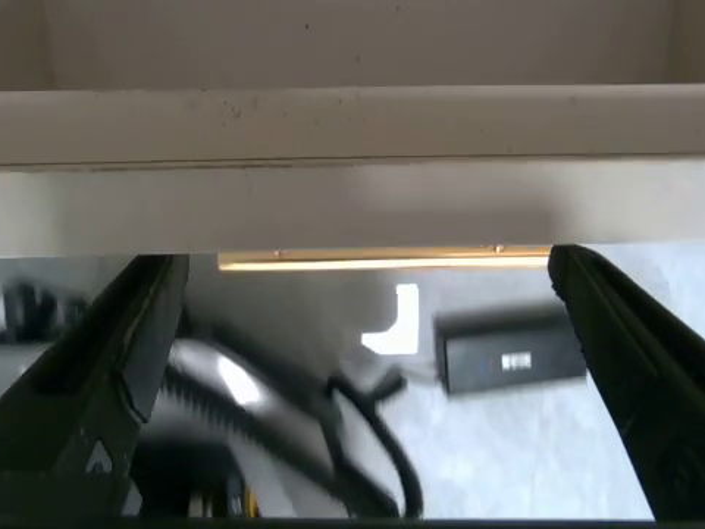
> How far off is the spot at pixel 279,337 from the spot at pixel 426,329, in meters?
0.204 meters.
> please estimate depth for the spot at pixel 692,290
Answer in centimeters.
70.4 centimeters.
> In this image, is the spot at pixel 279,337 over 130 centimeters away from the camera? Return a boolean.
False
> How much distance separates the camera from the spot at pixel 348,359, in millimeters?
678 millimeters.
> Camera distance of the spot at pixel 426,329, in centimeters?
67.4 centimeters.
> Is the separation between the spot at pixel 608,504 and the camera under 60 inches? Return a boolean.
True
